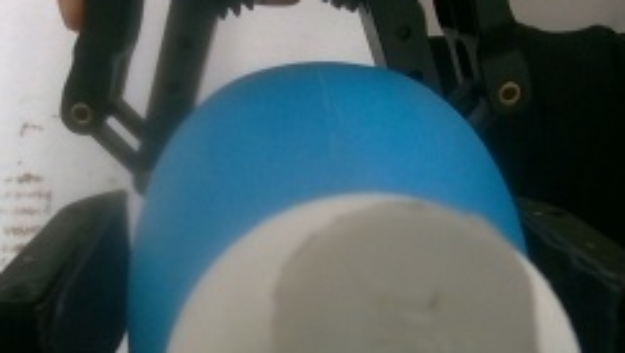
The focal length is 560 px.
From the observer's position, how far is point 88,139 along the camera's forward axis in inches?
13.91

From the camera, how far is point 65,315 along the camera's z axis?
0.072 metres

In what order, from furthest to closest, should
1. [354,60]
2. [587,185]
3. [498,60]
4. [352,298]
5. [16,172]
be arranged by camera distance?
[587,185]
[354,60]
[16,172]
[498,60]
[352,298]

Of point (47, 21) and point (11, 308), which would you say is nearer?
point (11, 308)

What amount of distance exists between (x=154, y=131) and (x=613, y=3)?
1.322 metres

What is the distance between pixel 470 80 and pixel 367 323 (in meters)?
0.087

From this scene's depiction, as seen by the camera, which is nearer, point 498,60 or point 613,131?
point 498,60

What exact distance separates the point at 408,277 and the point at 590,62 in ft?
1.645

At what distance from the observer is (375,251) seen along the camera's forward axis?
0.067 metres

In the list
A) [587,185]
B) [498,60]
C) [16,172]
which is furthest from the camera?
[587,185]

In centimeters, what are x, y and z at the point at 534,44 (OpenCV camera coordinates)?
(18.7, -11.2, 49.9)

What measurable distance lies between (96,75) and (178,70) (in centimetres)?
1.8

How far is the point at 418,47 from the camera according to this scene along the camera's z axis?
126mm

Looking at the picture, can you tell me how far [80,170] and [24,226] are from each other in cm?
5.1

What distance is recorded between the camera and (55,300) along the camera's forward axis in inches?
2.75

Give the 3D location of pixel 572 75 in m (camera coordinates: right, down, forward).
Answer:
(0.216, -0.085, 0.494)

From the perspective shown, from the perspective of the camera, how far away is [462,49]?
0.135 m

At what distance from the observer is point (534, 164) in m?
0.486

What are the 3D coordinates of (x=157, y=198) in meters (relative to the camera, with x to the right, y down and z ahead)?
(-0.026, 0.004, 0.091)

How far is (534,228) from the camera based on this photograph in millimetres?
92

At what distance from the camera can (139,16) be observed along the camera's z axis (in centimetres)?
12.7

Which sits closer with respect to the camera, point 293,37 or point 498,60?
point 498,60
